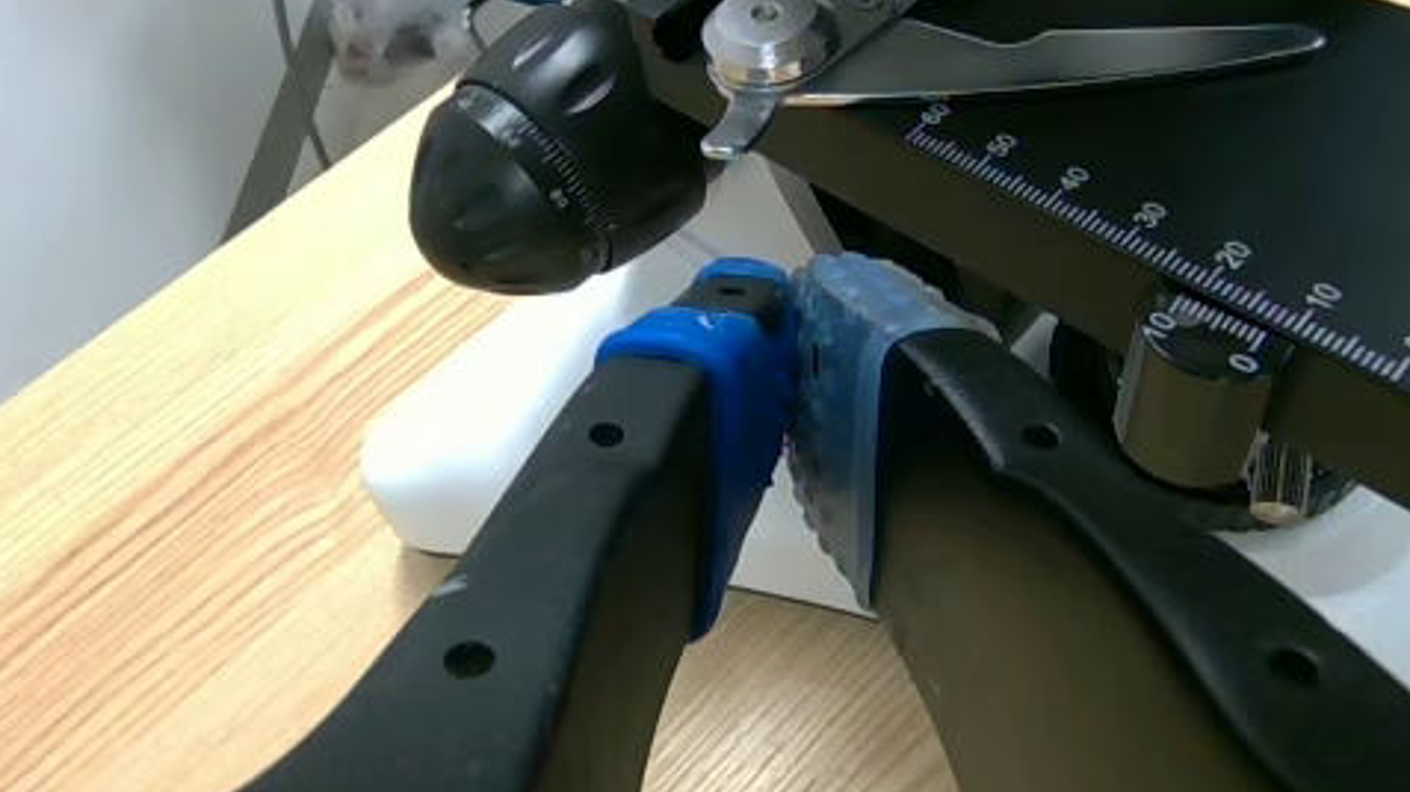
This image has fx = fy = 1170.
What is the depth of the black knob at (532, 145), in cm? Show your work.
Actual size ≈ 4.7 cm
Endpoints: (480, 59), (606, 266)
Size in the image = sqrt((606 - 480)^2 + (266 - 59)^2) = 242 px
Distance = focal length * actual size / size in the image = 1170 * 4.7 / 242 = 22.7 cm
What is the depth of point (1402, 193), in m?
0.12
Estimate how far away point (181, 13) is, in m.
1.36
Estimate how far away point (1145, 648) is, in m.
0.07
